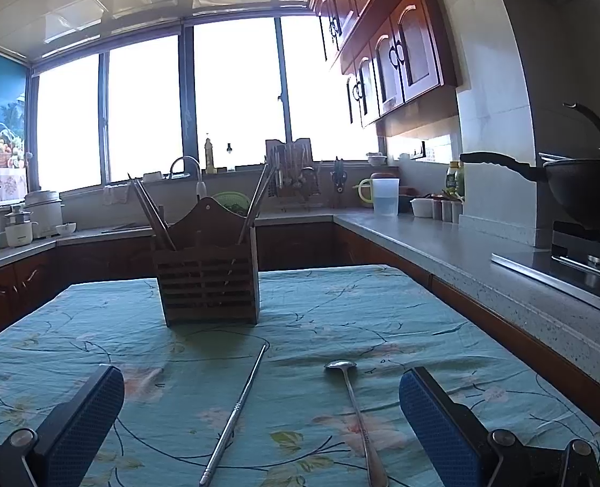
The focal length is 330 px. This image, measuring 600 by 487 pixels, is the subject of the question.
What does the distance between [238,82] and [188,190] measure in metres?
0.833

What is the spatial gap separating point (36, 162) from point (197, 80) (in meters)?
1.378

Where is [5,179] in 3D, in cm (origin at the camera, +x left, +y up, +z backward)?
(196.9, 50.2, -156.5)

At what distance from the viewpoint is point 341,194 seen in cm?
187.3

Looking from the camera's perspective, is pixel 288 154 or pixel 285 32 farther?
pixel 285 32

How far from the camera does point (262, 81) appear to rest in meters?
2.057

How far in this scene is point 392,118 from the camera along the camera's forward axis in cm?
156.1

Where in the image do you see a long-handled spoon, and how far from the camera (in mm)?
(355, 419), 247 mm

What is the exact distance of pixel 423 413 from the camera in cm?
8.6

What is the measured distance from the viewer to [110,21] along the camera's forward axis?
1673 millimetres

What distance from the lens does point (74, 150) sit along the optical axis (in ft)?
6.370

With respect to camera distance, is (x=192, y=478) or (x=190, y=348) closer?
(x=192, y=478)

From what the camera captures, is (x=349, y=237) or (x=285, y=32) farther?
(x=285, y=32)

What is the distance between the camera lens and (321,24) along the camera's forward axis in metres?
1.886

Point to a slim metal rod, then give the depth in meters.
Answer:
(234, 416), 0.252 meters

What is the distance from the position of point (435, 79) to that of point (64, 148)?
2388 mm

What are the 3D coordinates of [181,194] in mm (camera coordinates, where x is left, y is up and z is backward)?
(705, 308, -1901)

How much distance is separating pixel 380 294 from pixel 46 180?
8.274 ft

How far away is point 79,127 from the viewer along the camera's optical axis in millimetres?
1922

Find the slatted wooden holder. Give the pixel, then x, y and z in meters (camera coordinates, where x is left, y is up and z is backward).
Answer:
(210, 280), at (0.125, -0.051, -0.450)
